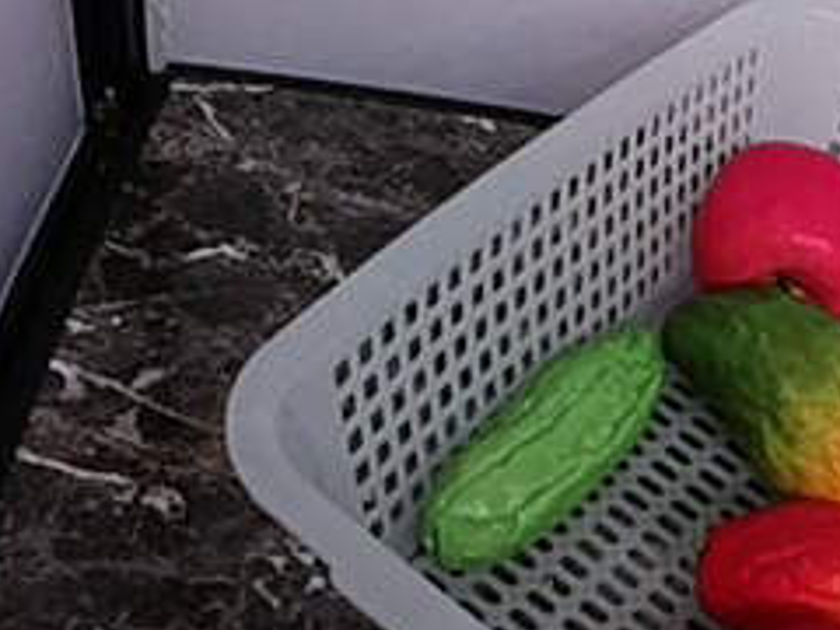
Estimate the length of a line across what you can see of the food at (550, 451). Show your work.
Actual size ≈ 3.9 cm
Edges: (506, 406), (590, 491)
Apparent size = √((590 - 506)² + (491 - 406)²) = 120 px
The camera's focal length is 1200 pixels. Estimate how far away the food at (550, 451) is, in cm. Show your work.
Distance = focal length · actual size / apparent size = 1200 · 3.9 / 120 = 39.0 cm
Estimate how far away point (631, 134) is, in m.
0.422
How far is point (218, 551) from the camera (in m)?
0.401
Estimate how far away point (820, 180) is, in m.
0.454
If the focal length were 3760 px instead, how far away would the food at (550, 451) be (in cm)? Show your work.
Distance = focal length · actual size / apparent size = 3760 · 3.9 / 120 = 122.2 cm
